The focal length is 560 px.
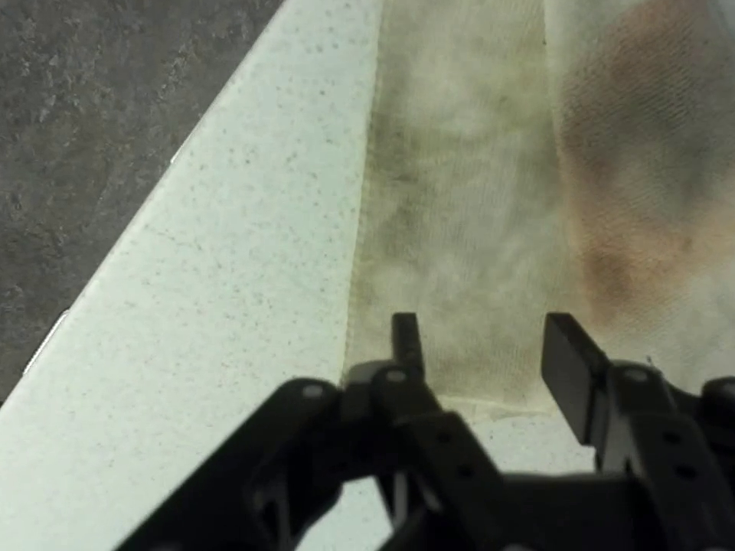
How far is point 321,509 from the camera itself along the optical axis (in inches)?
4.66

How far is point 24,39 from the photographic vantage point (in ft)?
3.629

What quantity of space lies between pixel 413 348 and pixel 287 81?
0.435 ft

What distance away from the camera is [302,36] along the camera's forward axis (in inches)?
8.42

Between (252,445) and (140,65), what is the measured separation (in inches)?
46.51

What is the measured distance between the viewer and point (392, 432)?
108 mm

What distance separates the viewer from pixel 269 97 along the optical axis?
22.7cm

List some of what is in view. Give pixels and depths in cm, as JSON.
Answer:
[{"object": "towel", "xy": [457, 215], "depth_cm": 23.8}]

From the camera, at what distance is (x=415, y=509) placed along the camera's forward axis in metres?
0.097

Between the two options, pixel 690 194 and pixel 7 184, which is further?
pixel 7 184

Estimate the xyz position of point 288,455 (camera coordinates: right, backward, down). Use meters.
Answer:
(-0.014, -0.100, 0.032)

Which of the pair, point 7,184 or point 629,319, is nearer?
point 629,319

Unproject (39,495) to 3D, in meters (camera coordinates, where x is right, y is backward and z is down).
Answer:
(-0.220, -0.381, 0.148)

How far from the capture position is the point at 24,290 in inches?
56.44

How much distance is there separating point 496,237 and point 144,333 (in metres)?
0.187

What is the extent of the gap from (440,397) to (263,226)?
0.394 ft

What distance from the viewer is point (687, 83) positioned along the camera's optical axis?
0.208 metres

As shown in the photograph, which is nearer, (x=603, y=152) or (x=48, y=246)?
(x=603, y=152)
